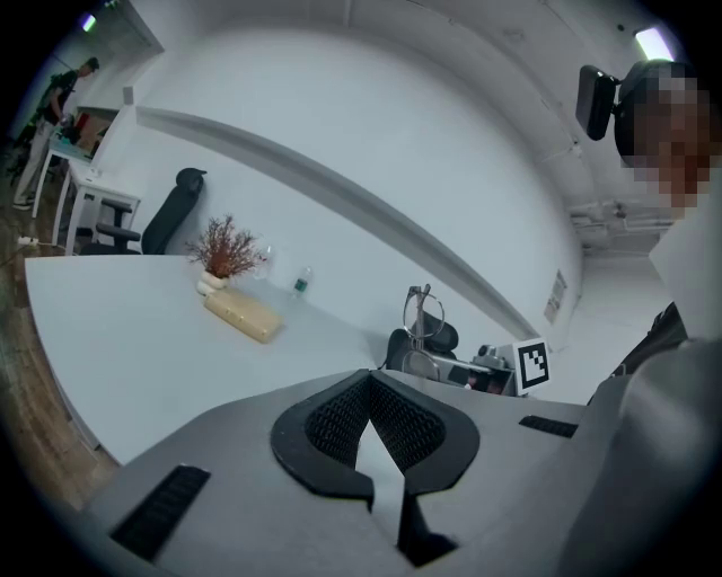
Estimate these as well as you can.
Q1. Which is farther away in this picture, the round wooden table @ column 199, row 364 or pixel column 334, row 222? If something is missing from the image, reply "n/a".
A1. n/a

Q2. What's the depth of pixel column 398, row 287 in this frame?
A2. Approx. 109.6 cm

